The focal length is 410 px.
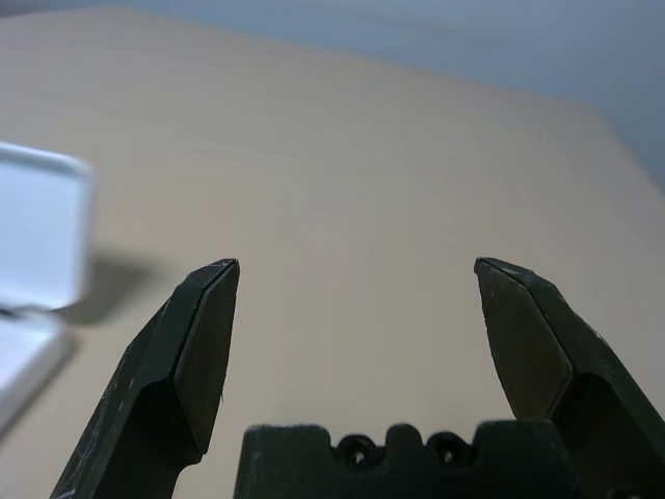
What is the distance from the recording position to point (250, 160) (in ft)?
1.413

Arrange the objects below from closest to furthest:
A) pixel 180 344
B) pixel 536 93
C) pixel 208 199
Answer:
pixel 180 344 < pixel 208 199 < pixel 536 93

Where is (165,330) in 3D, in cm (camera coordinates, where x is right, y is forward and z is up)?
(-3.3, 8.2, -1.6)

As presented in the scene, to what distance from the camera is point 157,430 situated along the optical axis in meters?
0.074

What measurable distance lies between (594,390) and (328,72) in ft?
2.559

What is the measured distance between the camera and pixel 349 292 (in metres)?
0.282

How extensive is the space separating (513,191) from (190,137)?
0.367 m

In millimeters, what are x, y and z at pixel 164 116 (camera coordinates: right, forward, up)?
(-200, 501, 164)

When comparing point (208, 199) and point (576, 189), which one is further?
point (576, 189)

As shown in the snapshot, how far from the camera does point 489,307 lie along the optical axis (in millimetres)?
111

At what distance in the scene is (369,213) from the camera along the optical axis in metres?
0.373

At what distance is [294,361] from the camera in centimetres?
23.1

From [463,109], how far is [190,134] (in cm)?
45.7

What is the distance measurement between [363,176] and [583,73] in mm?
578

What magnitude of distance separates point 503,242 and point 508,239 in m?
0.010

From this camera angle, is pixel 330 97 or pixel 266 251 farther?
pixel 330 97

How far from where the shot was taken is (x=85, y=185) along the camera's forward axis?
0.221 m

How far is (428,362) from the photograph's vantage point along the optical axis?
0.793 feet

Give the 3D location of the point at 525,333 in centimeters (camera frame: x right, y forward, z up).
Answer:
(4.5, 9.3, -1.9)

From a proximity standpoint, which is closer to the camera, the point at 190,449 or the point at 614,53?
the point at 190,449

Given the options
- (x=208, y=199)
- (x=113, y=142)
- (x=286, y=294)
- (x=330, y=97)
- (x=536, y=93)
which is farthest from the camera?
(x=536, y=93)

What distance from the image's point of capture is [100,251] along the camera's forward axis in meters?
0.285

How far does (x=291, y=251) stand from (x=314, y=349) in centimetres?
9.5
